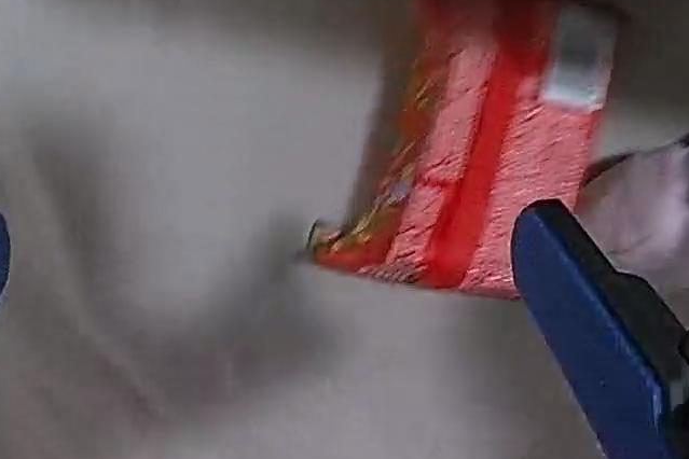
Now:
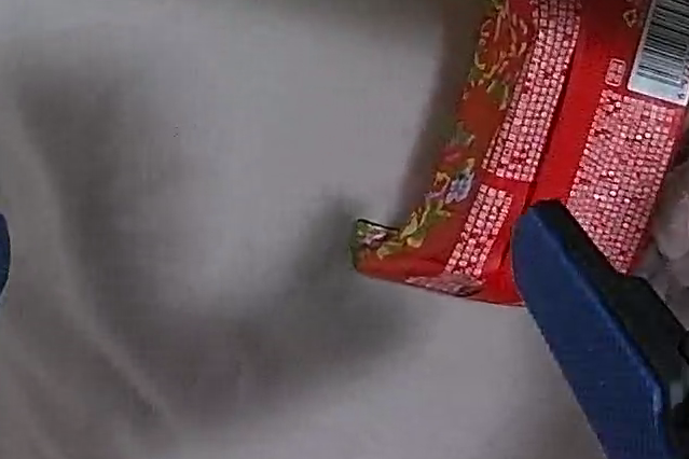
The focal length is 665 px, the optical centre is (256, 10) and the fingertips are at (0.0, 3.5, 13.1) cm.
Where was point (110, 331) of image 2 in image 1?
[103, 326]
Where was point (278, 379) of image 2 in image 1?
[256, 368]
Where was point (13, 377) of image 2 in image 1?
[16, 377]
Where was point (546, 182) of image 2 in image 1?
[472, 180]
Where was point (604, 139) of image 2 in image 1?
[523, 142]
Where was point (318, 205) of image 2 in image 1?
[282, 208]
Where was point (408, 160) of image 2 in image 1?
[358, 166]
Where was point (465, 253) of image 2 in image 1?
[404, 243]
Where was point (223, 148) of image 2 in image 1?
[200, 161]
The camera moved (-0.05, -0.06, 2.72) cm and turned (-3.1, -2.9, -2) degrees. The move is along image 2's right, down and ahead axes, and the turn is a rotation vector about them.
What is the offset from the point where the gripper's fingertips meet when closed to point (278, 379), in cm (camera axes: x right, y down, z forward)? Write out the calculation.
Same point in image 1: (256, 368)
Lens distortion: significant, but it mostly cancels in the depth
With the camera's turn undone = (256, 368) rotated by (3.1, 2.9, 2) degrees = (278, 323)
Parallax in y = 323 - 379 = -56 px
Pixels from centre = 323 - 10 = 313 px
Depth = (focal length * move down - pixels from centre * move ahead) / parallax = (665 * (-0.06) - 313 * 2.72) / (-56) = (-39.9 - 851.36) / (-56) = -891.26 / (-56) = 15.9 cm
Right of the camera: about 0.6 cm
Down from the camera: about 10.0 cm
Offset = (right, down, depth) - fingertips = (0.6, 10.0, 15.9) - (0.0, 3.5, 13.1) = (0.6, 6.5, 2.8) cm
Between the fingers? no
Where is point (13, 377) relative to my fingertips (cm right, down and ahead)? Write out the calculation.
Same point in image 1: (16, 377)
Lens distortion: significant, but it mostly cancels in the depth
With the camera's turn undone = (16, 377) rotated by (3.1, 2.9, 2) degrees = (48, 318)
Parallax in y = 318 - 377 = -59 px
Pixels from centre = 318 - 10 = 308 px
Depth = (focal length * move down - pixels from centre * move ahead) / parallax = (665 * (-0.06) - 308 * 2.72) / (-59) = (-39.9 - 837.76) / (-59) = -877.66 / (-59) = 14.9 cm
Right of the camera: about -6.5 cm
Down from the camera: about 9.8 cm
Offset = (right, down, depth) - fingertips = (-6.5, 9.8, 14.9) - (0.0, 3.5, 13.1) = (-6.5, 6.3, 1.8) cm
Between the fingers? no
